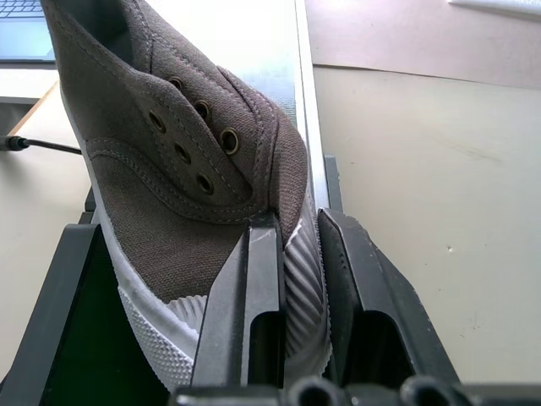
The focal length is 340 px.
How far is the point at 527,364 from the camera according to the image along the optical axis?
146mm

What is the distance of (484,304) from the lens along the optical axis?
162 millimetres

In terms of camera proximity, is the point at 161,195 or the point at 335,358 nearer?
the point at 335,358

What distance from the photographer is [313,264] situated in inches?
3.20

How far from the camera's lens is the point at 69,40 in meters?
0.10

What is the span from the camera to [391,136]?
23.8 centimetres

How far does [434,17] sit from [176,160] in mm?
353

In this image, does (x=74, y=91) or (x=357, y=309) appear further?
(x=74, y=91)

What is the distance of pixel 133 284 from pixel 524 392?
3.47 inches

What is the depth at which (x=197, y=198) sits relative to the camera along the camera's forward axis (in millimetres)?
110

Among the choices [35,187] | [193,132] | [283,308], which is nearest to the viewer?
[283,308]

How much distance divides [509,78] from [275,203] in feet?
0.94

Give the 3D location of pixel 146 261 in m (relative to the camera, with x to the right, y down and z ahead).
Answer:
(-0.038, 0.017, 0.099)

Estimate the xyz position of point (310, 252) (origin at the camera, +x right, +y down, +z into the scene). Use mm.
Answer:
(10, 12, 83)

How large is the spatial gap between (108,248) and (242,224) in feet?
0.14

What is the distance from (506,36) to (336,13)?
164mm

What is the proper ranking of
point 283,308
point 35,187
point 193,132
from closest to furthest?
point 283,308, point 193,132, point 35,187

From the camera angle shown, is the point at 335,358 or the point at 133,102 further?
the point at 133,102

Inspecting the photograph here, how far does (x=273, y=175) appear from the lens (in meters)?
0.10

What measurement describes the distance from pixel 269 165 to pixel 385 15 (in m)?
0.33

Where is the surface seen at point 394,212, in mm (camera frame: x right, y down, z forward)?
(73, 5, 198)

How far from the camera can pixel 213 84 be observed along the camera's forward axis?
0.335 feet

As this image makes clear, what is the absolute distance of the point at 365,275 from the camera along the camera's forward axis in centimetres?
6.8
